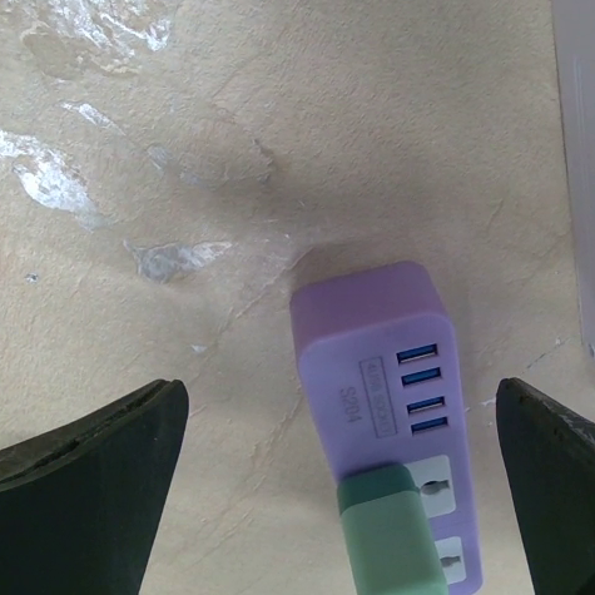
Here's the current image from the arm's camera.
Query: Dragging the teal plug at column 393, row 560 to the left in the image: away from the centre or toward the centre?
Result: Toward the centre
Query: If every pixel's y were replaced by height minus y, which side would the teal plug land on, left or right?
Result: Right
